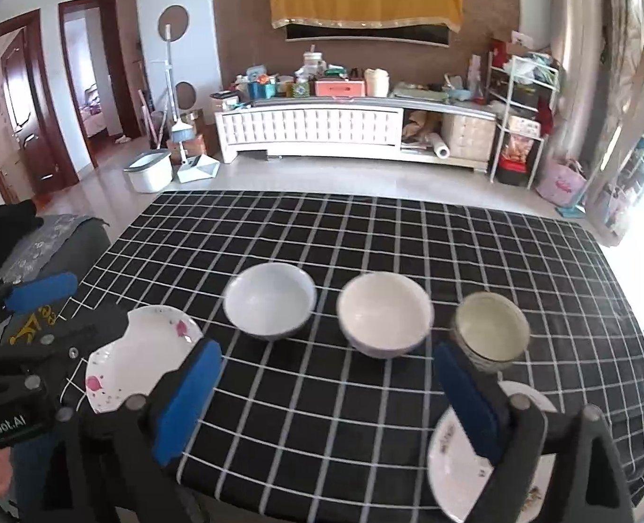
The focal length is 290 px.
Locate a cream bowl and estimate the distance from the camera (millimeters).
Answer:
(385, 314), 359 millimeters

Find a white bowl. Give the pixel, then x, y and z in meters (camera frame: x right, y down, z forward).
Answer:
[271,300], at (-0.069, 0.053, 0.383)

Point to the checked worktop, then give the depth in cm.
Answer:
(373, 234), 51.0 cm

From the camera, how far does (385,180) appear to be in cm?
152.3

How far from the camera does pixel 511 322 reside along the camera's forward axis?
30.6 cm

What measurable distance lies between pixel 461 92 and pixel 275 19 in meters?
1.24

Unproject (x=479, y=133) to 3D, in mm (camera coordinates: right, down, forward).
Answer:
(943, -767, 1418)

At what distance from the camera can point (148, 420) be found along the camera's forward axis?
6.3cm

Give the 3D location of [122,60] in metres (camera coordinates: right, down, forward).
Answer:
(-2.370, -2.371, 2.138)

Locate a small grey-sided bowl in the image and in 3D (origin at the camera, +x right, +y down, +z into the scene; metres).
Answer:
[491,331], at (0.209, 0.086, 0.305)

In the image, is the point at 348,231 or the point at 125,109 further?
the point at 125,109

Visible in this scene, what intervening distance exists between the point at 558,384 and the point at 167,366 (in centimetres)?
53.0

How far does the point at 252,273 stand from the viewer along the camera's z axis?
0.38 metres

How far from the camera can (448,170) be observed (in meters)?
1.61

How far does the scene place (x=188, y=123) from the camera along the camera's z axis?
5.385 ft

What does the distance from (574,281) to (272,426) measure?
0.57 meters

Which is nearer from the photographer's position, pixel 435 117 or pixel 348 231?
pixel 348 231

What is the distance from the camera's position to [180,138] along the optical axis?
1.53 metres

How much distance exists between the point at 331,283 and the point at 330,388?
6.48 inches

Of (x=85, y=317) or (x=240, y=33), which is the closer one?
(x=85, y=317)

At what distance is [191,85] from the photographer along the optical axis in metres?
1.75
